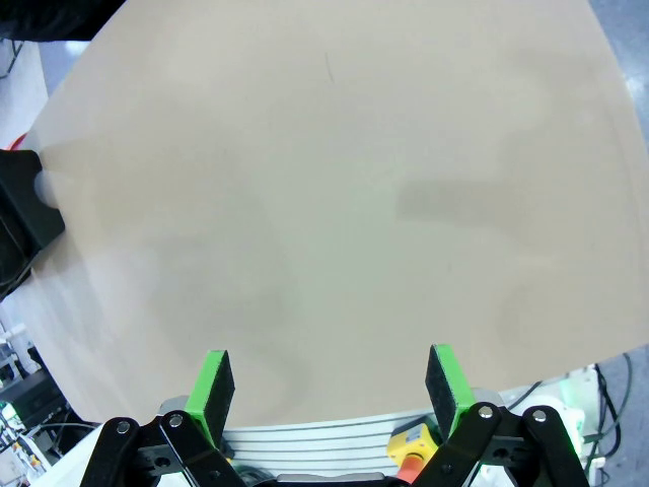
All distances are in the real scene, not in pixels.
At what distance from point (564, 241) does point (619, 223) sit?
2.28 inches

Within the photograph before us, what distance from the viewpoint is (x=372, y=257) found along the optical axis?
0.34m

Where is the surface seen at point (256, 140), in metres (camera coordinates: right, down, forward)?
(-0.067, -0.108, 0.344)

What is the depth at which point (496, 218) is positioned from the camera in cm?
29.1

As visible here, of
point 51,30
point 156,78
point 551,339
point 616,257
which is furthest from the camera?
point 51,30

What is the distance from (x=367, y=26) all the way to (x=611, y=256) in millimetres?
297

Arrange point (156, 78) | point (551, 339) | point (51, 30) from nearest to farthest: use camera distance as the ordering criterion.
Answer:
1. point (551, 339)
2. point (156, 78)
3. point (51, 30)

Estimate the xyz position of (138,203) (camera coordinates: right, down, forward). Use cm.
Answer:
(-23.7, -6.1, 42.4)

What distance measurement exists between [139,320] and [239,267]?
226 millimetres

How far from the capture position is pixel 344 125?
311 millimetres

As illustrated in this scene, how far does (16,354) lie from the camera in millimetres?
2871

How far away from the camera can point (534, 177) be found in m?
0.27

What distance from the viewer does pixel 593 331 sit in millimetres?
285

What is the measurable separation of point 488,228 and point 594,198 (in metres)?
0.10

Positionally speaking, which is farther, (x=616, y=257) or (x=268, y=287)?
(x=268, y=287)

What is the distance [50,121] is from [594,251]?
2.420 feet

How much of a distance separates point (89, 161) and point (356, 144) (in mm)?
383

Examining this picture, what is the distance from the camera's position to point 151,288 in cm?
46.3

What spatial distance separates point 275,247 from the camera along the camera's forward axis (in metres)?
0.37

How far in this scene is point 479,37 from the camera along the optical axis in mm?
247

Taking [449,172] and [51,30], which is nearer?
[449,172]

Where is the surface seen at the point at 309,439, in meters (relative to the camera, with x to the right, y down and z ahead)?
(-0.030, 0.364, 0.648)

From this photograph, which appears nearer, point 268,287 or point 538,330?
point 538,330
